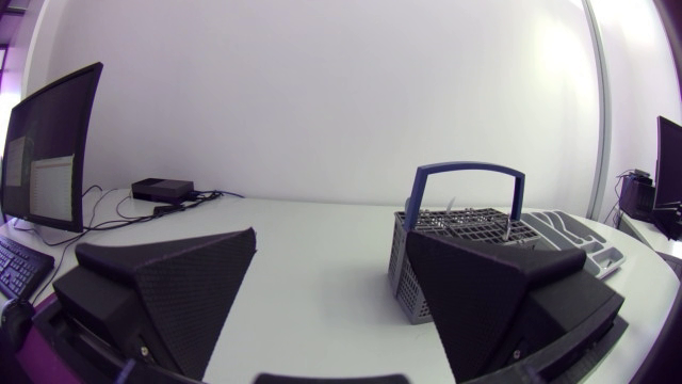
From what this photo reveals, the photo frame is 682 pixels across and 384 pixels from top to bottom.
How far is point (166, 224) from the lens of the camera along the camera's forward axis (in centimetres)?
53.2

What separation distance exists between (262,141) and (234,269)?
73.4 cm

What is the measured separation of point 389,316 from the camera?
0.970 feet

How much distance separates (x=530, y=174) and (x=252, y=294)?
107.5 cm

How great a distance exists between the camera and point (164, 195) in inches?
26.43

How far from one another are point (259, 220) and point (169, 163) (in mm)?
505

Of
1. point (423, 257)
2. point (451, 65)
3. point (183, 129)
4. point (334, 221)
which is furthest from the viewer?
point (183, 129)

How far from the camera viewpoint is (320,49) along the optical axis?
71.1cm

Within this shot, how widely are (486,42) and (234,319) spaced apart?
107.9 cm

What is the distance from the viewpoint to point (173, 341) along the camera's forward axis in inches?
1.79

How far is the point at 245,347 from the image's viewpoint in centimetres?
22.4

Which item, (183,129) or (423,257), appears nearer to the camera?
(423,257)

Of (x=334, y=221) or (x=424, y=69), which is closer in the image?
(x=334, y=221)

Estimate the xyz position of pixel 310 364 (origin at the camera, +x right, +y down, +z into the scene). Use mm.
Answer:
(-23, 216, 211)

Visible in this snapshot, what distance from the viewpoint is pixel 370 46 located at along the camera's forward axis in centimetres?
70.3

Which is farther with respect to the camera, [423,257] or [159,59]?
[159,59]

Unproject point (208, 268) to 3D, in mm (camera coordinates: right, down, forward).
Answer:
(-40, 30, 67)

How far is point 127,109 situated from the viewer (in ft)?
2.50

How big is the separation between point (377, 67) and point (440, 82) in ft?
0.73

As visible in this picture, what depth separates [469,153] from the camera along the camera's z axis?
762 millimetres

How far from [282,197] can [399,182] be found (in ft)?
1.31

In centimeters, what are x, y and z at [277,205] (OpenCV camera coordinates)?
(-17.2, 10.1, 76.2)

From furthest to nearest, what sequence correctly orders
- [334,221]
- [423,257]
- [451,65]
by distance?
1. [451,65]
2. [334,221]
3. [423,257]
